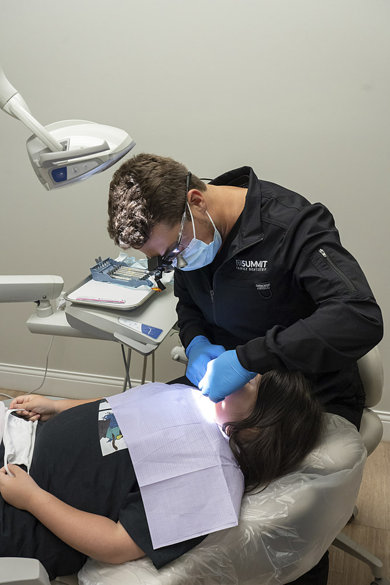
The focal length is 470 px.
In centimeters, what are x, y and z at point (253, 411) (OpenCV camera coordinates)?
(15, 30, 119)

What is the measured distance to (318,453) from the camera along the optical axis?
113cm

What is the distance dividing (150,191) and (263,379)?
0.55 metres

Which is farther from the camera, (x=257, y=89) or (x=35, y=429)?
(x=257, y=89)

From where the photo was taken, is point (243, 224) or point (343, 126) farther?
point (343, 126)

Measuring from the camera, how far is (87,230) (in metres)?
2.22

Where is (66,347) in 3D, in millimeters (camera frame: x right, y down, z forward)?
(-680, 289, 2479)

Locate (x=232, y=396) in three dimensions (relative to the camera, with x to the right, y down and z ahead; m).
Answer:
(0.10, 0.27, 1.21)

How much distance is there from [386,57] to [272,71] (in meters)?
0.41

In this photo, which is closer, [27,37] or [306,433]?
[306,433]

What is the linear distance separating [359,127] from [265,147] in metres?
0.36

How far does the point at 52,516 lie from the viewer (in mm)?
1027

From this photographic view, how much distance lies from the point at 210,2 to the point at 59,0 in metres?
0.63

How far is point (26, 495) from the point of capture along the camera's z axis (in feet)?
3.47

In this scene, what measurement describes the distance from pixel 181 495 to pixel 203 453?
108mm

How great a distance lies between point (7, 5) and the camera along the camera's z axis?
77.7 inches

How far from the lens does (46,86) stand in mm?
2037

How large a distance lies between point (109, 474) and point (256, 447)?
36cm

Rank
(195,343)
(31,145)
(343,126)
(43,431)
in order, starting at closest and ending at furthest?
(31,145) < (43,431) < (195,343) < (343,126)

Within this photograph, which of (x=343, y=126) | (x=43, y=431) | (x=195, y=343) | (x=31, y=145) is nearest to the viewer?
(x=31, y=145)

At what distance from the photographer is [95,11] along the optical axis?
1.88 m

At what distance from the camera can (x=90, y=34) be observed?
1916 millimetres

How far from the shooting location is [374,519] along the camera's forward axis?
6.00 ft
